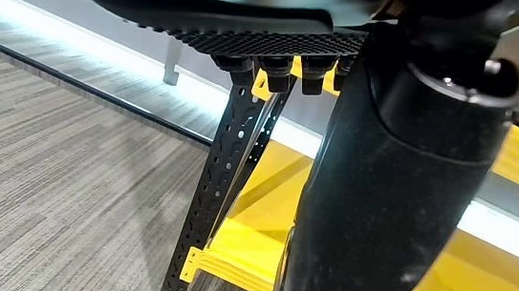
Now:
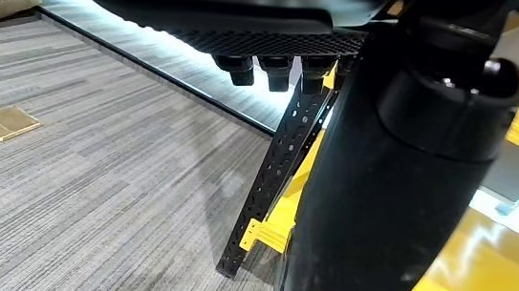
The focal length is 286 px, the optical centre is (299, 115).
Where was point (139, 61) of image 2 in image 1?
[60, 75]
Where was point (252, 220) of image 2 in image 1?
[192, 249]
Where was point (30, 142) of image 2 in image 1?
out of view
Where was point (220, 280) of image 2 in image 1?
out of view
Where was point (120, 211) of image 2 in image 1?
[35, 251]
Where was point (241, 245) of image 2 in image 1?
[181, 277]
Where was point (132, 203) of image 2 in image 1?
[50, 240]
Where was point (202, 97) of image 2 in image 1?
[136, 112]
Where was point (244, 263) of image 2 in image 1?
out of view
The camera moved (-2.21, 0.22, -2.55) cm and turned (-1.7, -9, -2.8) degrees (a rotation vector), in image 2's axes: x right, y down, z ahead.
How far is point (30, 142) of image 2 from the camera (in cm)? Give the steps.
Match in image 1: out of view, so can't triangulate
Estimated depth: about 69.8 cm
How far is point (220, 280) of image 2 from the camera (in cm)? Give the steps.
Match in image 1: out of view, so can't triangulate
Estimated depth: about 60.4 cm
